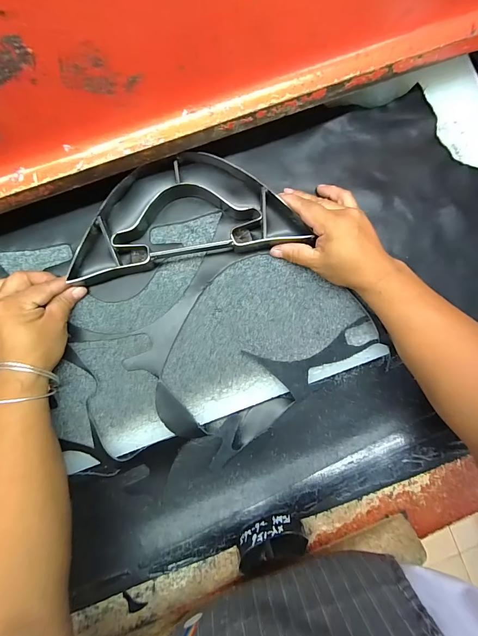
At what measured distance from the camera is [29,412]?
0.970 feet

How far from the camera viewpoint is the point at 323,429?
392 millimetres

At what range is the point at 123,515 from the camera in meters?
0.37

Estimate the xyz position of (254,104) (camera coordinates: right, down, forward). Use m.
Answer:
(0.016, -0.220, 0.318)

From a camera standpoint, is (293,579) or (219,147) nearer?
(293,579)

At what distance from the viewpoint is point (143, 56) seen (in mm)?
247

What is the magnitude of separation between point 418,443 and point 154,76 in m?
0.48

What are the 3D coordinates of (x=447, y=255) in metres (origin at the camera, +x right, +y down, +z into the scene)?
(0.258, -0.077, 0.383)

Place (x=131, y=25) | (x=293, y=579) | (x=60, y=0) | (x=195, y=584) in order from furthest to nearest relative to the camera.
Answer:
(x=195, y=584) > (x=293, y=579) > (x=131, y=25) > (x=60, y=0)

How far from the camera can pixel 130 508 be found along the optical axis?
371 millimetres

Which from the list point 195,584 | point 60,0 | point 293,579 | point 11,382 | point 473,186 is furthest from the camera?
point 473,186

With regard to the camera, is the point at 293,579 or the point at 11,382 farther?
the point at 11,382

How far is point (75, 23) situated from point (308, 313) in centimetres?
31.9

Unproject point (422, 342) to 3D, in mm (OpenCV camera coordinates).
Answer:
(182, 25, 306)

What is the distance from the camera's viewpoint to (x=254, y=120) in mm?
330

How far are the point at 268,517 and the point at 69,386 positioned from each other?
274 mm

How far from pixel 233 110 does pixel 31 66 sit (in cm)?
17.4

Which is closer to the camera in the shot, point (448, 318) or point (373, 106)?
point (448, 318)

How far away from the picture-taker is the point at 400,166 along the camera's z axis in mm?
396

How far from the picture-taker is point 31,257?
14.44 inches

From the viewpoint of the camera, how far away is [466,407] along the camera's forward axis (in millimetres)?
294

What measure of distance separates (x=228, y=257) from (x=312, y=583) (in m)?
0.32

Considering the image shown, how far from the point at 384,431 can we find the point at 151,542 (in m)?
0.31
